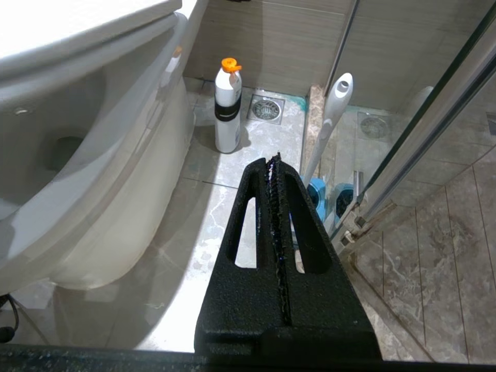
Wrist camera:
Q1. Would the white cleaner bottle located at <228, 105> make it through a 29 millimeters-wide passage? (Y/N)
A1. N.

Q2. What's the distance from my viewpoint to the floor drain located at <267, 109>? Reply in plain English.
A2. Somewhere near 992 millimeters.

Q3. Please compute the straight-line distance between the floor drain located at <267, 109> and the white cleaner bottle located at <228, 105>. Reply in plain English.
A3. About 271 millimeters.

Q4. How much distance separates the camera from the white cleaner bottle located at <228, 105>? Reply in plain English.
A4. The depth is 751 millimeters.

